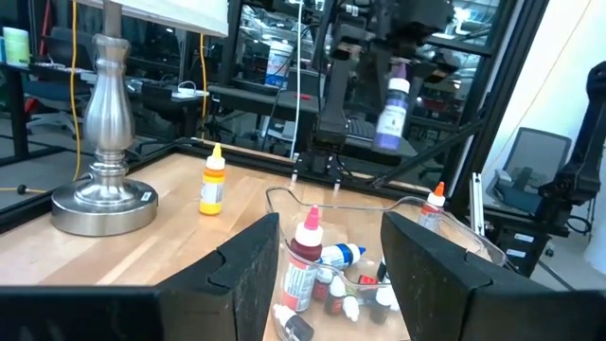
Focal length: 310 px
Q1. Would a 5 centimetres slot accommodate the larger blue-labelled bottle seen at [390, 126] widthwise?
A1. Yep

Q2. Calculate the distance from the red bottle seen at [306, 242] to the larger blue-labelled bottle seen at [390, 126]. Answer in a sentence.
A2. My estimate is 20.2 centimetres.

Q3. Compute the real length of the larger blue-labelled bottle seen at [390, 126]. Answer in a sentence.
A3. I make the larger blue-labelled bottle seen at [390, 126] about 9.8 centimetres.

